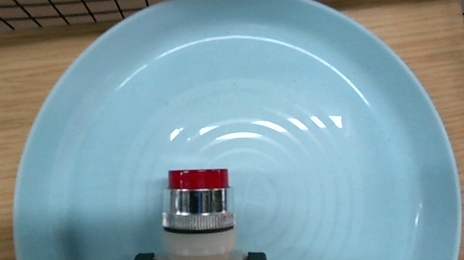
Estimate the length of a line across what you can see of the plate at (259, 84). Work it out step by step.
Real span ≈ 18.7 cm
Edges: (25, 145), (456, 175)
Span in pixels = √((456 − 25)² + (175 − 145)²) = 432 px
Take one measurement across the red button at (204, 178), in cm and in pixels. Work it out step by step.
Real span ≈ 2.1 cm
Edges: (168, 180), (227, 178)
Span in pixels = √((227 − 168)² + (180 − 178)²) = 59 px
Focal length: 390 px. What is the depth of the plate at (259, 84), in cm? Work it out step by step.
Distance from the camera = focal length × real span ÷ span in pixels = 390 × 18.7 ÷ 432 = 16.9 cm
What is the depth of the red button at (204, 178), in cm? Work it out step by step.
Distance from the camera = focal length × real span ÷ span in pixels = 390 × 2.1 ÷ 59 = 13.9 cm
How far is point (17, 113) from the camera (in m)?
0.174
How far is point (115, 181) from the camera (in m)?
0.163
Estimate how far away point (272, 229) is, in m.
0.173
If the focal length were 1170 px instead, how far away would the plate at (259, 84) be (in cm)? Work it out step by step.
Distance from the camera = focal length × real span ÷ span in pixels = 1170 × 18.7 ÷ 432 = 50.6 cm
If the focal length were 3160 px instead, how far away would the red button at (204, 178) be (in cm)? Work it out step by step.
Distance from the camera = focal length × real span ÷ span in pixels = 3160 × 2.1 ÷ 59 = 112.5 cm
